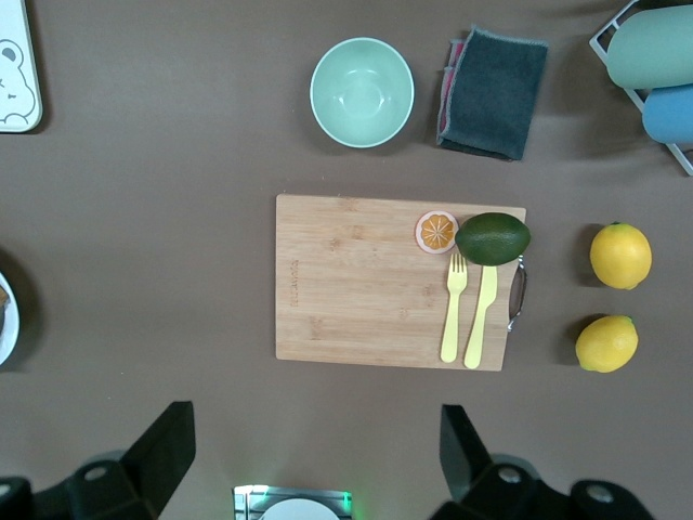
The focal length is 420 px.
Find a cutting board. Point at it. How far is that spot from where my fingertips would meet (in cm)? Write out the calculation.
Where the fingertips would meet: pixel (321, 414), depth ≈ 16.4 cm
Cutting board: pixel (380, 281), depth ≈ 57.5 cm
Forward = object depth - fingertip depth = 57.5 - 16.4 = 41.1 cm
Right of the fingertips ≈ 5.4 cm
Down from the fingertips ≈ -3.3 cm
Total distance = sqrt(forward^2 + right^2 + down^2) = sqrt(41.1^2 + 5.4^2 + (-3.3)^2) = 41.6 cm
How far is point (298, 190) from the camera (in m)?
0.562
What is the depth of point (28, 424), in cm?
66.7
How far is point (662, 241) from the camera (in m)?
0.563
